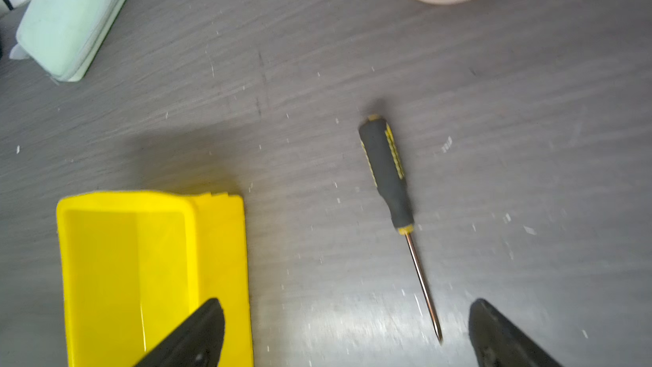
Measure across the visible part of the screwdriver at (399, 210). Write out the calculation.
Real size ≈ 19.6 cm
Opposite edges: (370, 116), (440, 343)
Size in the image = √((440 − 370)² + (343 − 116)²) = 238 px
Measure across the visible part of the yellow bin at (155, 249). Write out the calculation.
Real size ≈ 18.4 cm
Opposite edges: (64, 300), (247, 288)
Size in the image = √((247 − 64)² + (300 − 288)²) = 183 px
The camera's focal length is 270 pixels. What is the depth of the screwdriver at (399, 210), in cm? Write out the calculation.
Depth = focal length × real size ÷ size in the image = 270 × 19.6 ÷ 238 = 22.2 cm
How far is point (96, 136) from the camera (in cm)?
36.8
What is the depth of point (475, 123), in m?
0.220
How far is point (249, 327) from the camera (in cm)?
29.2
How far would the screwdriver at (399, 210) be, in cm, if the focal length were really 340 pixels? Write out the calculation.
Depth = focal length × real size ÷ size in the image = 340 × 19.6 ÷ 238 = 28.0 cm
